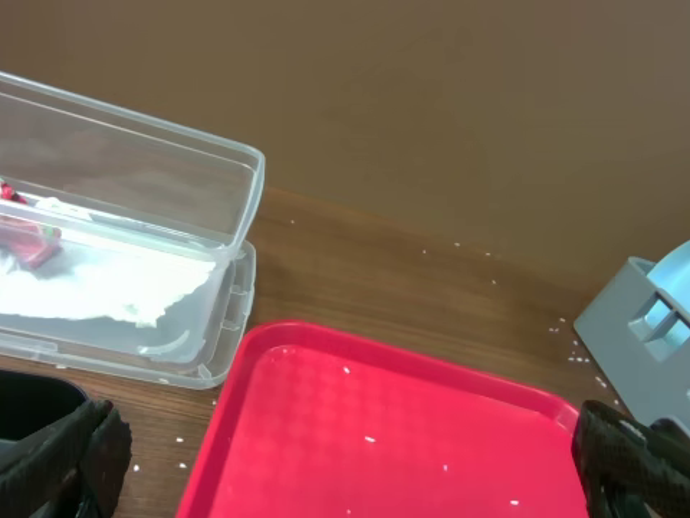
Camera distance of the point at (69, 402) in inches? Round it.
9 in
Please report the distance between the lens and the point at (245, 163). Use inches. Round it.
16 in
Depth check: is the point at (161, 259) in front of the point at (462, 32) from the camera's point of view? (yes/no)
yes
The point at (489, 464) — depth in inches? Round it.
13 in
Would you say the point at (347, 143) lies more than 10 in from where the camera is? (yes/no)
yes
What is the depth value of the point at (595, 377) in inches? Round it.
18 in
